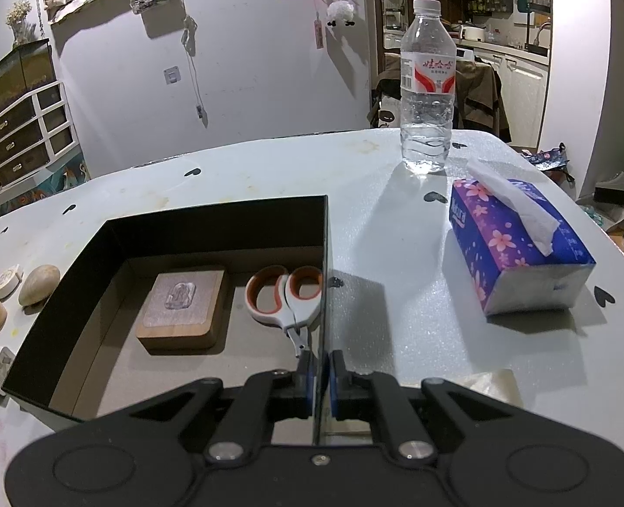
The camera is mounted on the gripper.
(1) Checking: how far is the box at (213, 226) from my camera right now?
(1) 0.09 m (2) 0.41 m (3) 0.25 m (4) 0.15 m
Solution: (3)
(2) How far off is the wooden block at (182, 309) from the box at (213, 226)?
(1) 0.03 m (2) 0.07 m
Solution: (2)
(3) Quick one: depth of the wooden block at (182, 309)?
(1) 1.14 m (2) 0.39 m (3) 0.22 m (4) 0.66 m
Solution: (3)
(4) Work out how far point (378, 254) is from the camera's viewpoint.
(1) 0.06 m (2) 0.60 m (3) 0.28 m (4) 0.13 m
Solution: (3)
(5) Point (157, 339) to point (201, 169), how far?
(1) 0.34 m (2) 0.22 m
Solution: (1)
